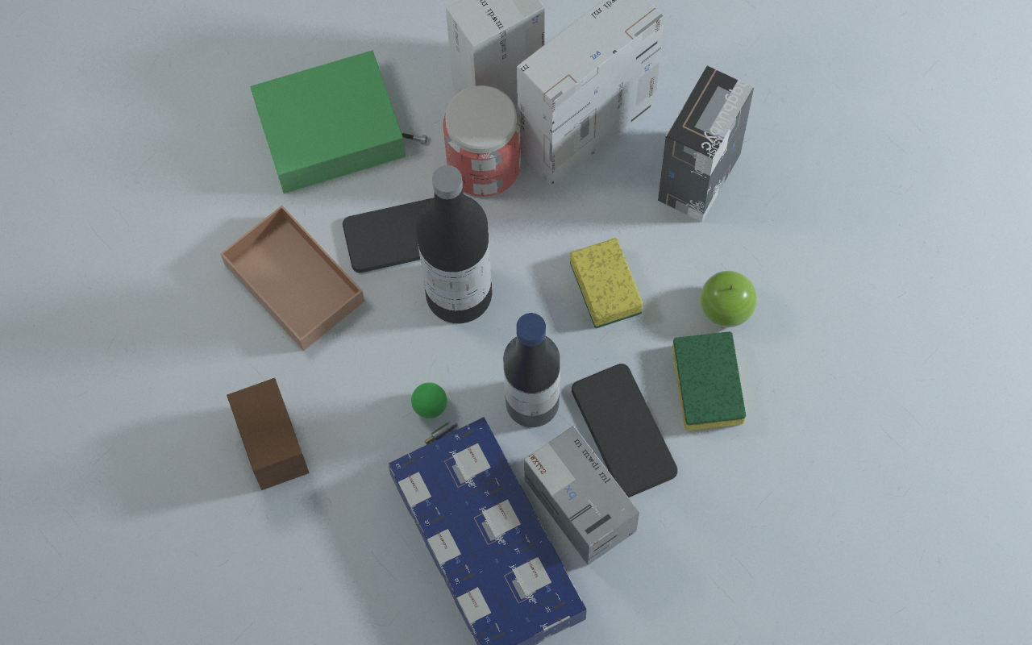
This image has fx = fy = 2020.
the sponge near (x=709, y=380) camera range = 2.24 meters.
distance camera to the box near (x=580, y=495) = 2.14 meters.
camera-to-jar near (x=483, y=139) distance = 2.24 meters.
